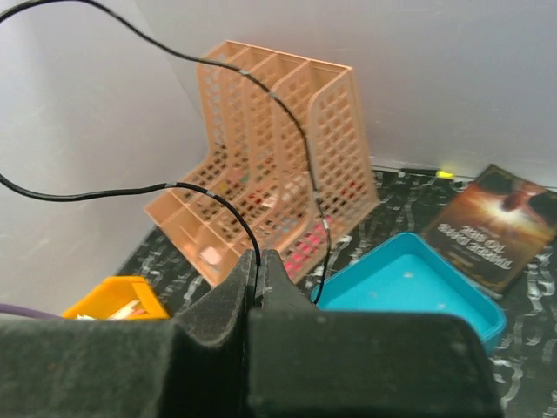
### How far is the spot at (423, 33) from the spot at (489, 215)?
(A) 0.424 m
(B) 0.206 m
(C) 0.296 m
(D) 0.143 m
(C)

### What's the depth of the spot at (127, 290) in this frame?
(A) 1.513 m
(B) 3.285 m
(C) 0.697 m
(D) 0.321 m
(C)

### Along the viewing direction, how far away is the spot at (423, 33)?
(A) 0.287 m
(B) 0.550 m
(B)

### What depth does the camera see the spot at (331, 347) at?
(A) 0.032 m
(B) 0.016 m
(A)

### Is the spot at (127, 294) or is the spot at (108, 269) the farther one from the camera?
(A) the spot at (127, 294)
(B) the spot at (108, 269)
(B)

